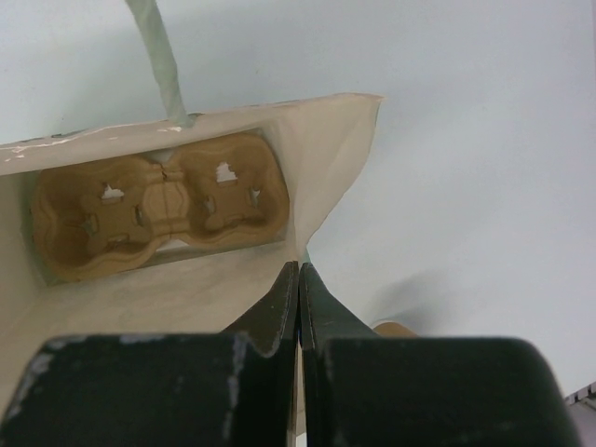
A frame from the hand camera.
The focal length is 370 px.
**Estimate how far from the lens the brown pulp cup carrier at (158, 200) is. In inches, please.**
12.7 inches, roughly.

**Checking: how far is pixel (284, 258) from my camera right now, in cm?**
Close to 33.7 centimeters.

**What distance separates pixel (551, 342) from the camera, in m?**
I'd say 0.557 meters.

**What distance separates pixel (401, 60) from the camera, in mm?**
405 millimeters from the camera.

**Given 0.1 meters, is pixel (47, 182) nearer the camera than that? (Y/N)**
N.

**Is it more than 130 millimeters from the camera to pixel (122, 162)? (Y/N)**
Y.

